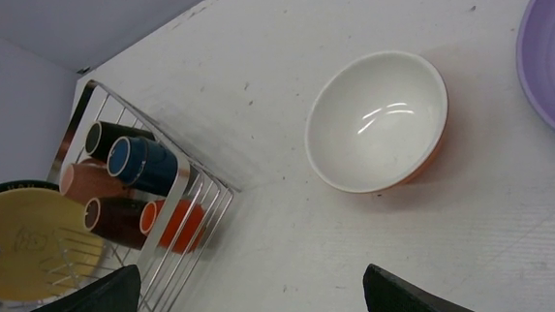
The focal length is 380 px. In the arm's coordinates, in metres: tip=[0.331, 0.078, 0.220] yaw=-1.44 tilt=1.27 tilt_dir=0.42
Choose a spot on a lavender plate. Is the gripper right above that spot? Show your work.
Lavender plate: pixel (537, 35)
Where the gripper would land: (426, 291)
Error right in the image ≈ 0.102 m
Error up in the image ≈ 0.166 m
Image right, in the arm's axes = (cos(yaw), sin(yaw)) = (cos(-1.44), sin(-1.44)) = (0.130, -0.991)
Image up, in the arm's axes = (-sin(yaw), cos(yaw)) = (0.991, 0.130)
Move = error right × image right + error up × image up = 0.102 × (0.130, -0.991) + 0.166 × (0.991, 0.130) = (0.178, -0.080) m
New position = tip + move = (0.331, 0.078) + (0.178, -0.080) = (0.509, -0.002) m
Distance to move = √(0.178² + (-0.080)²) = 0.195 m
Lined up (within 0.02 m)? 0.195 ≥ 0.02, so no
